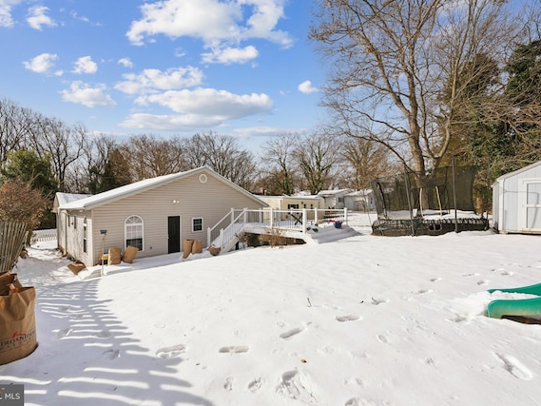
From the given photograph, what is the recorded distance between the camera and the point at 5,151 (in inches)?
1033

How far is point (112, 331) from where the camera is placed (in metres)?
3.19

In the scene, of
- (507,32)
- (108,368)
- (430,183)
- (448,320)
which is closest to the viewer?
(108,368)

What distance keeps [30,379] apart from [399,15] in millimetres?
17074

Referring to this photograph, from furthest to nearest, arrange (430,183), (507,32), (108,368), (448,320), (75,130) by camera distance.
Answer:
(75,130)
(507,32)
(430,183)
(448,320)
(108,368)

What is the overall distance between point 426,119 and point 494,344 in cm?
1552

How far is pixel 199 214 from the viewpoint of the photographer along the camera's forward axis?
1452 centimetres

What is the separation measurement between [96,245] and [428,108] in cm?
1735

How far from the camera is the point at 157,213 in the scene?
1300 cm

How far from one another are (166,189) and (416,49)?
13.7m

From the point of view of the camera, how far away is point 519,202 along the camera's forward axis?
911 cm

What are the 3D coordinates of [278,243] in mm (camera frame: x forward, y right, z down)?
(11232, 284, 1648)

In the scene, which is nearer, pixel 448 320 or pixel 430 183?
pixel 448 320

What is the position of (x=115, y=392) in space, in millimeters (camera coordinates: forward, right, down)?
(2108, -1194, 1455)

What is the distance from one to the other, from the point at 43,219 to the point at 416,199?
1084 inches

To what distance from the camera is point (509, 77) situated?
1440 centimetres

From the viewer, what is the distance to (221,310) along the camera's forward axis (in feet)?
11.8

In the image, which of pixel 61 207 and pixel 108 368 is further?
pixel 61 207

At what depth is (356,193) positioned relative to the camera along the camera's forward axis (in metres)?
41.2

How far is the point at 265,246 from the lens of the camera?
38.2ft

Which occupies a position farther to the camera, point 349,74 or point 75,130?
point 75,130

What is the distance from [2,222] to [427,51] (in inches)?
682

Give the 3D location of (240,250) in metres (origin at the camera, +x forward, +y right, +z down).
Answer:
(11.82, -1.31, 2.02)
